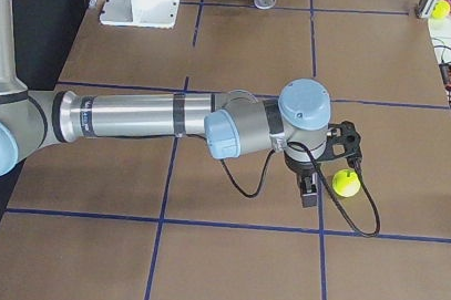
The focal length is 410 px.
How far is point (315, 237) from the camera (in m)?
0.998
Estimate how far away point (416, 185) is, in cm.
107.6
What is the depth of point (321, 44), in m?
1.366
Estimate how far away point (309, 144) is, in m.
0.650
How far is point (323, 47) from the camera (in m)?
1.359
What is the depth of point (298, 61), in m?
1.321
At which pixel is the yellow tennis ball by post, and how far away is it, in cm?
(441, 8), 154.6 cm
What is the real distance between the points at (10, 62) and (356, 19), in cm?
114.9
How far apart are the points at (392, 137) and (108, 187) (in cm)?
79.3
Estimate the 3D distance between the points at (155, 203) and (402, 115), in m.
0.745
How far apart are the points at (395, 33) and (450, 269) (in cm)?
77.1
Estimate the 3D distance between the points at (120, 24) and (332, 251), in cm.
98.8
